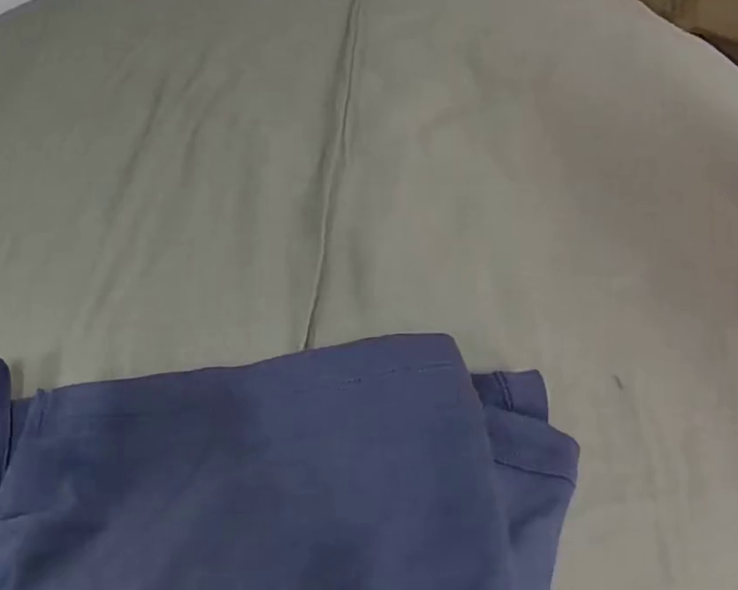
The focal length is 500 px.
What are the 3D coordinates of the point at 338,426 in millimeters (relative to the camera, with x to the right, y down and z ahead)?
(-9, 44, 165)

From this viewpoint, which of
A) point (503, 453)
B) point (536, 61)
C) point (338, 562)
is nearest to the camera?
point (338, 562)

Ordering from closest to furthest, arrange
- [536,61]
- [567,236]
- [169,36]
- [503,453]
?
[503,453]
[567,236]
[536,61]
[169,36]

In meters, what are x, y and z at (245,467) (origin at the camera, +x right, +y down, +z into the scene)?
(-0.040, 0.057, 0.157)

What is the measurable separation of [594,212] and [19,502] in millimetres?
302

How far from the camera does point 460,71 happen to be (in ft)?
1.159

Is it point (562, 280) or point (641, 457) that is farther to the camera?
point (562, 280)

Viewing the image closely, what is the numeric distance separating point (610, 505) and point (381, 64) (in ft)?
1.052

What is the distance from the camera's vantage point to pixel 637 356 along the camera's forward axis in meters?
0.206

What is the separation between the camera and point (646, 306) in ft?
0.734

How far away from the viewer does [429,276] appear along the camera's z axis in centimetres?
22.8

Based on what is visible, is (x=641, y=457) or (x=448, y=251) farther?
(x=448, y=251)

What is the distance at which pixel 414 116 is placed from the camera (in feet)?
1.025

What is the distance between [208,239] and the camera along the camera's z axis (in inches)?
9.68

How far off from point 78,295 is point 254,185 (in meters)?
0.112

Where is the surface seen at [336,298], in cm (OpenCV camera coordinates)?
(-1.4, 0.1, 22.0)

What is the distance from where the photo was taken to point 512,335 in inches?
8.25

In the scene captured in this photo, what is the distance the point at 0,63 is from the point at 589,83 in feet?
2.198

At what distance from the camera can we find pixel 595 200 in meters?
0.268

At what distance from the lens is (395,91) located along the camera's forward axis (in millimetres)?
333

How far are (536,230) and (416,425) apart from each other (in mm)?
136

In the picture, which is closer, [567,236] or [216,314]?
[216,314]

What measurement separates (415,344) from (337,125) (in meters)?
0.170
